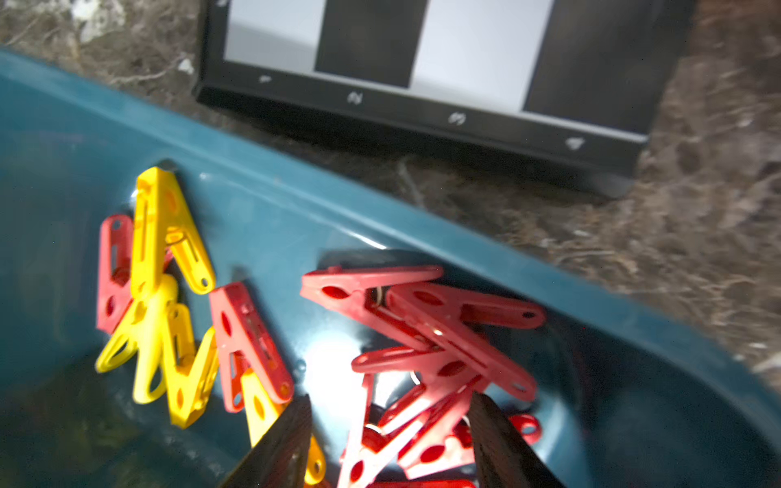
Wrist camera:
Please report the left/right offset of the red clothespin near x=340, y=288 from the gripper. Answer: Estimate: 0.8 in left.
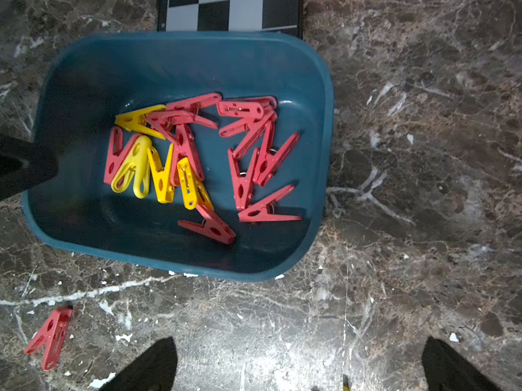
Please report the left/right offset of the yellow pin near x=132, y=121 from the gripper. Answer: Estimate: 6.7 in left.
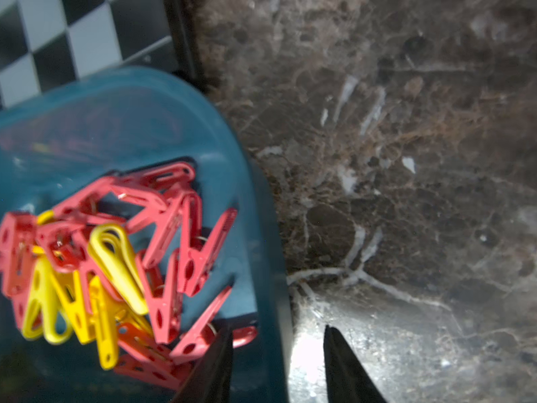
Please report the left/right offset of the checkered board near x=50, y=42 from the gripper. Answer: Estimate: 5.3 in left.
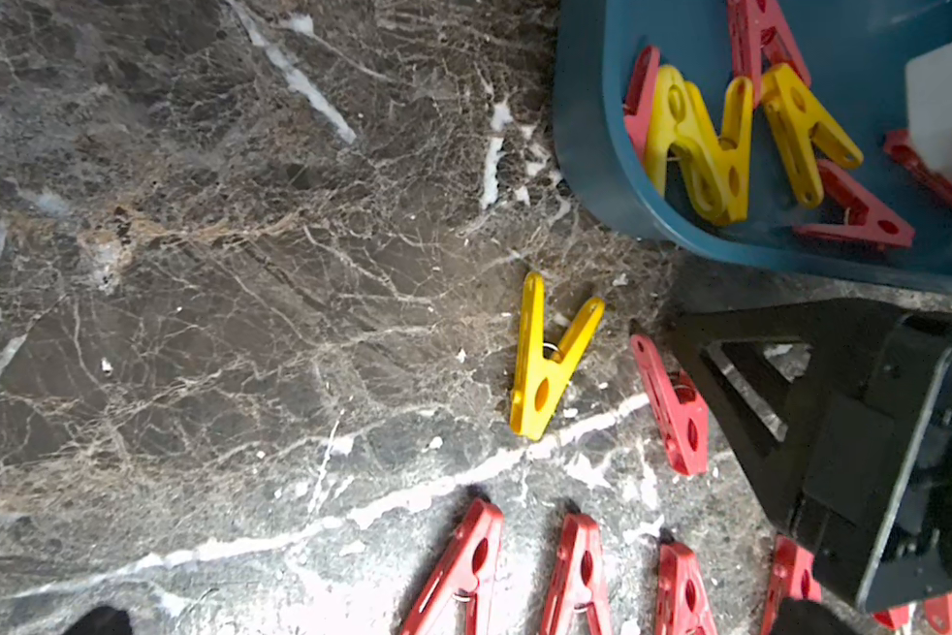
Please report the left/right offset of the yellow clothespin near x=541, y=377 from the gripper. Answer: Estimate: 1.4 in right.
